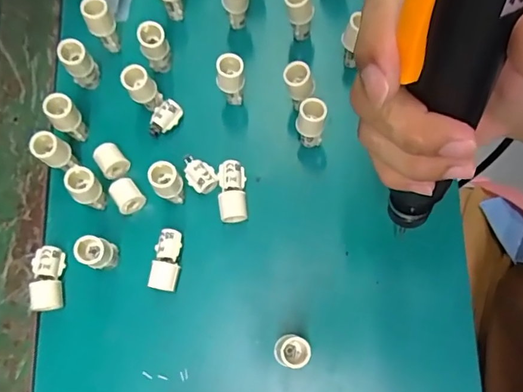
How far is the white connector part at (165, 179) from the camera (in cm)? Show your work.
Endpoints: (156, 161), (180, 204)
Real span: about 3.4 cm
Span in the image = sqrt((180 - 156)^2 + (204 - 161)^2) = 49 px
Focal length: about 470 px
Distance from the camera = focal length * real span / span in the image = 470 * 3.4 / 49 = 32.6 cm
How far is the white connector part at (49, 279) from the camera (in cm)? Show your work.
Endpoints: (49, 245), (44, 312)
Real span: about 4.7 cm
Span in the image = sqrt((49 - 44)^2 + (312 - 245)^2) = 67 px
Distance from the camera = focal length * real span / span in the image = 470 * 4.7 / 67 = 33.0 cm
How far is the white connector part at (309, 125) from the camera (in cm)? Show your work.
Endpoints: (316, 97), (305, 147)
Real span: about 3.6 cm
Span in the image = sqrt((316 - 305)^2 + (147 - 97)^2) = 51 px
Distance from the camera = focal length * real span / span in the image = 470 * 3.6 / 51 = 33.2 cm
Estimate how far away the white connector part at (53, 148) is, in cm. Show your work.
Endpoints: (32, 135), (74, 164)
Real span: about 3.7 cm
Span in the image = sqrt((74 - 32)^2 + (164 - 135)^2) = 51 px
Distance from the camera = focal length * real span / span in the image = 470 * 3.7 / 51 = 34.1 cm
